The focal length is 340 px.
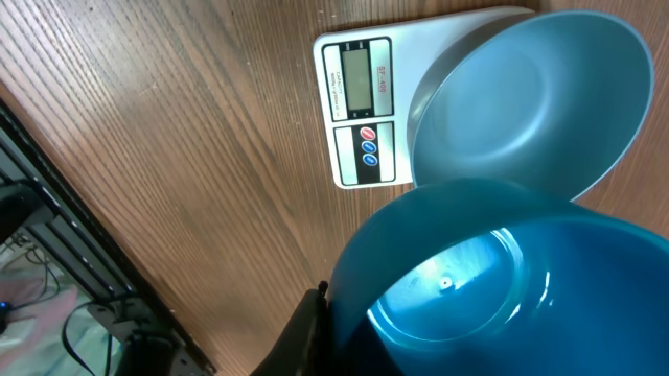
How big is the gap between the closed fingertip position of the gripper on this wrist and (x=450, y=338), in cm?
5.3

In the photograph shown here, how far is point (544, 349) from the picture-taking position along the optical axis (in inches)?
4.34

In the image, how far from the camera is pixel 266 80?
295 millimetres

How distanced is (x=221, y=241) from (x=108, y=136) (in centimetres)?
16.1

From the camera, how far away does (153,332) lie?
1.440 ft

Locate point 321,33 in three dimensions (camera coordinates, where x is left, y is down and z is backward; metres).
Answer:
(0.012, -0.127, -0.277)

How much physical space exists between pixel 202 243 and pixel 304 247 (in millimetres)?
121

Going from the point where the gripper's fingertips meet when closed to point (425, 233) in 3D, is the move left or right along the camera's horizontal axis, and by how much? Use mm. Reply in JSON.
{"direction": "right", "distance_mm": 22}

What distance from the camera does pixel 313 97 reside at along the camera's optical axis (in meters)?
0.309

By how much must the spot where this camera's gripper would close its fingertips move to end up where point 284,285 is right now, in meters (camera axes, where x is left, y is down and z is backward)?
(0.069, 0.098, -0.365)

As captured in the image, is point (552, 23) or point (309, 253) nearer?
point (552, 23)

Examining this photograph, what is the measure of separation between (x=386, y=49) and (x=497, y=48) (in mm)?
84

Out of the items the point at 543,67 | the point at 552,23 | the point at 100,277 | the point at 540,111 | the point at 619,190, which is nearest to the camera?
the point at 552,23

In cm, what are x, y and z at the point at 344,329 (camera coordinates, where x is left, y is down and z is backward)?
(-0.2, 2.9, -7.0)

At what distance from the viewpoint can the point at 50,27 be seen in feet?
0.828

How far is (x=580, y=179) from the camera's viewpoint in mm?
272

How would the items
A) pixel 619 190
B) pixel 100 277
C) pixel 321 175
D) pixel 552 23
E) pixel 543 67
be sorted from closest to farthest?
pixel 552 23
pixel 543 67
pixel 321 175
pixel 100 277
pixel 619 190

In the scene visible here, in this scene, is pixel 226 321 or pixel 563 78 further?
pixel 226 321

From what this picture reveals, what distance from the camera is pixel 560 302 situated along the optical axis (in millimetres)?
109

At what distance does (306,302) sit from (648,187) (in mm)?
531

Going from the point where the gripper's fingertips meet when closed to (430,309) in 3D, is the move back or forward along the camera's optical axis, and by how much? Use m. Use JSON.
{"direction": "forward", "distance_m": 0.021}

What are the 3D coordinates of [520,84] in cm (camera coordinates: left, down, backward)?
(-15.2, -8.7, -28.0)

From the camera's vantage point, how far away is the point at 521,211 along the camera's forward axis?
7.3cm

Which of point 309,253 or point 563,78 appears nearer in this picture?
point 563,78

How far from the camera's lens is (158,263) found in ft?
1.344

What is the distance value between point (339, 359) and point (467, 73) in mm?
263

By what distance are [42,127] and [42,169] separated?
3.8cm
